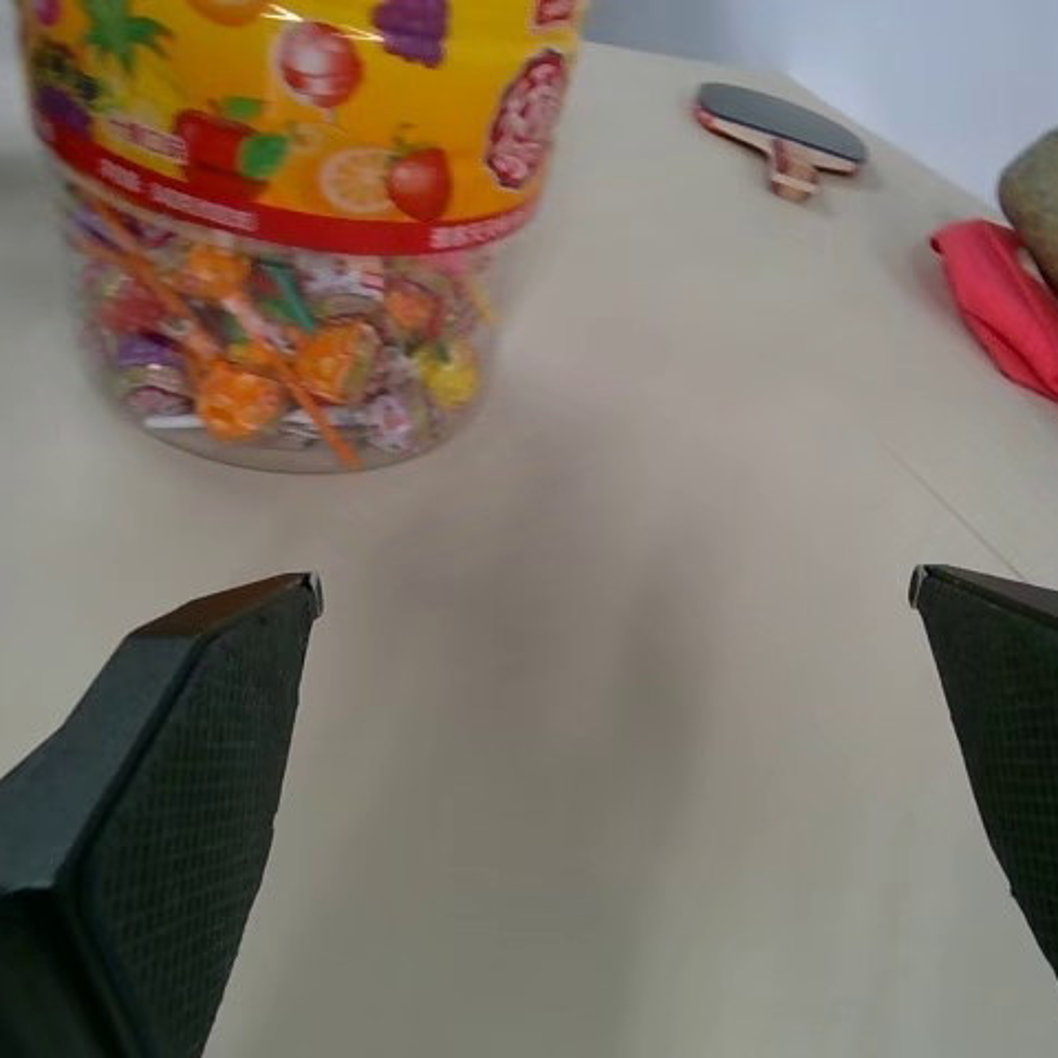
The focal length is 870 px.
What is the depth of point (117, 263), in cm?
20.5
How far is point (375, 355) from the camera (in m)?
0.221
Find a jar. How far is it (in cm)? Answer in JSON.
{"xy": [303, 181], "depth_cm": 18.5}
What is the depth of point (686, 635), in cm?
23.4
